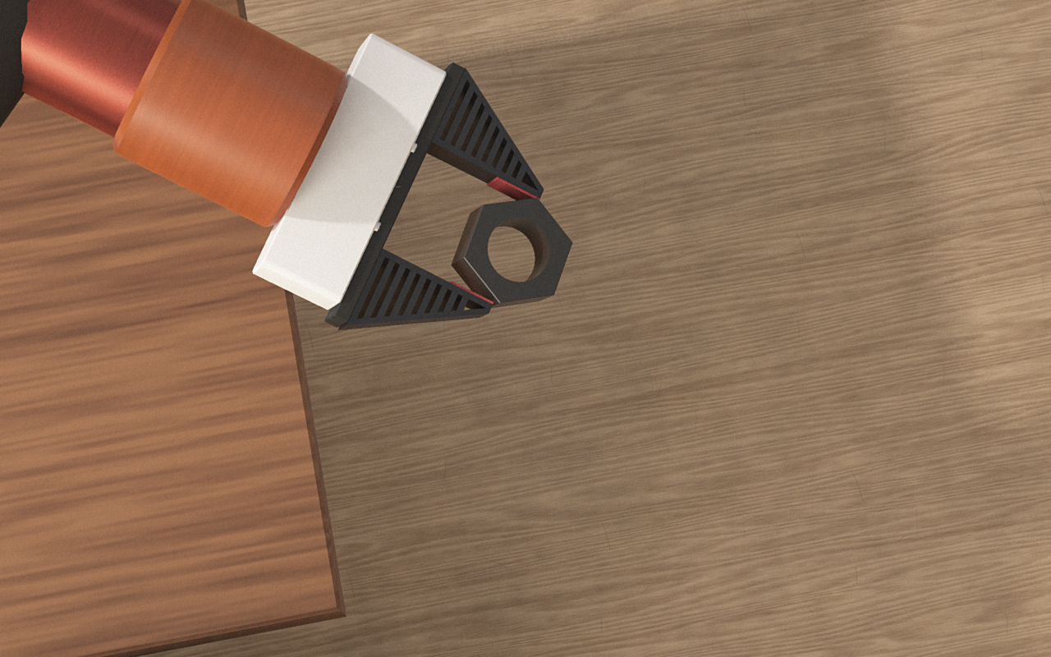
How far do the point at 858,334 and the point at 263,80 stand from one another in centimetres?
109.2

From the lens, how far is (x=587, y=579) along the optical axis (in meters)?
1.67

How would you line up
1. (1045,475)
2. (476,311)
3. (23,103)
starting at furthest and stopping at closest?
(1045,475), (23,103), (476,311)

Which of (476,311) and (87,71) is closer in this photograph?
(87,71)

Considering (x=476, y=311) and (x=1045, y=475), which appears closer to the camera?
(x=476, y=311)

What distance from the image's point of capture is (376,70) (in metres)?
0.74

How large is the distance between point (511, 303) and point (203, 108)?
14.3cm

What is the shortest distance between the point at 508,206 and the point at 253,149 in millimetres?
104

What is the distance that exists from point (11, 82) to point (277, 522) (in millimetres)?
361

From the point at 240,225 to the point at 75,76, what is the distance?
0.34 metres

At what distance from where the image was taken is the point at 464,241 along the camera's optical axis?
2.483ft

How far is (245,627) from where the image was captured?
0.99m

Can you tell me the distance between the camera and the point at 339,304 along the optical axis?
2.392ft

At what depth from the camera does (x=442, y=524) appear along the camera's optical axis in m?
1.68

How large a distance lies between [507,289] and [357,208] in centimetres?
6.6

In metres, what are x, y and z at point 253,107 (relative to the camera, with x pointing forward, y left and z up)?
(0.706, 0.098, 0.080)

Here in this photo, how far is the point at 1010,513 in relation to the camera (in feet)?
5.52

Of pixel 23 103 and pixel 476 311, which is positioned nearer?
pixel 476 311

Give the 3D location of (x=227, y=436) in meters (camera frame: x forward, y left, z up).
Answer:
(1.015, 0.155, -0.056)

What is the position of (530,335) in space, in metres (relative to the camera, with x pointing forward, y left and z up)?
(1.725, -0.005, -0.006)

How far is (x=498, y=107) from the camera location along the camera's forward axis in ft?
5.84

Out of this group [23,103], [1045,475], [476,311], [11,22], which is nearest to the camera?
[11,22]

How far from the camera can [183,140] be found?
70.7cm
